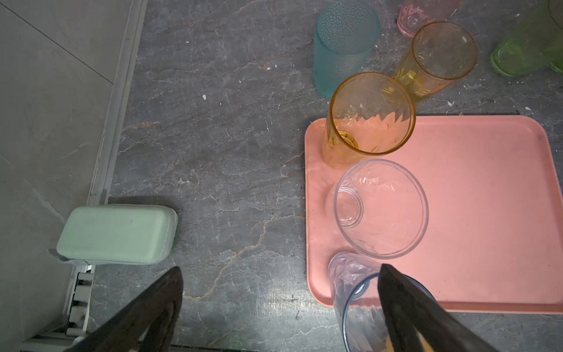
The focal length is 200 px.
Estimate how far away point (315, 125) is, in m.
0.333
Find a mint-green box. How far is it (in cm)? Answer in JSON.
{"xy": [117, 235], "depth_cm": 28.2}
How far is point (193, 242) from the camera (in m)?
0.317
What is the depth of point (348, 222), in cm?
30.6
